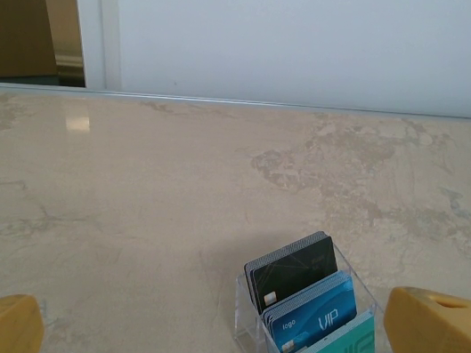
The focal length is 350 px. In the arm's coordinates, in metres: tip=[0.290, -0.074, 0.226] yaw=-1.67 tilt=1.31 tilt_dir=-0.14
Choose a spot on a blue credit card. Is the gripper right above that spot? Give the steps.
Blue credit card: pixel (321, 308)
Spot straight below the gripper: below the image
Error right in the image ~ 0.115 m
Error up in the image ~ 0.091 m
Image right, in the arm's axes = (cos(yaw), sin(yaw)) = (cos(-1.67), sin(-1.67)) = (-0.099, -0.995)
Image up, in the arm's axes = (-sin(yaw), cos(yaw)) = (0.995, -0.099)
Move = error right * image right + error up * image up = 0.115 * (-0.099, -0.995) + 0.091 * (0.995, -0.099) = (0.079, -0.123) m
New position = tip + move = (0.290, -0.074) + (0.079, -0.123) = (0.369, -0.197) m
Length of the move = sqrt(0.079**2 + (-0.123)**2) = 0.146 m
Lined up (within 0.02 m)? 0.146 >= 0.02, so no
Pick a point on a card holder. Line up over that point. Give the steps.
Card holder: pixel (252, 337)
Spot straight below the gripper: below the image
Error right in the image ~ 0.062 m
Error up in the image ~ 0.074 m
Image right, in the arm's axes = (cos(yaw), sin(yaw)) = (cos(-1.67), sin(-1.67)) = (-0.099, -0.995)
Image up, in the arm's axes = (-sin(yaw), cos(yaw)) = (0.995, -0.099)
Move = error right * image right + error up * image up = 0.062 * (-0.099, -0.995) + 0.074 * (0.995, -0.099) = (0.067, -0.069) m
New position = tip + move = (0.290, -0.074) + (0.067, -0.069) = (0.357, -0.143) m
Length of the move = sqrt(0.067**2 + (-0.069)**2) = 0.096 m
Lined up already (within 0.02 m)? 0.096 >= 0.02, so no
